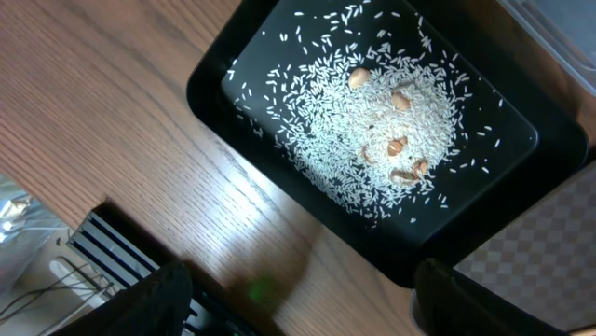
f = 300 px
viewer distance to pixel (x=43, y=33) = 11.0 inches
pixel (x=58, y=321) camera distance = 66.2 inches
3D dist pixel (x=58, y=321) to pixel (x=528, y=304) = 87.6 inches
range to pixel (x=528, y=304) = 12.0 inches
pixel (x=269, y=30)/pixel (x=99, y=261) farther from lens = Pixel (x=99, y=261)
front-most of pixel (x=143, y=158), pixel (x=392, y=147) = Pixel (x=392, y=147)
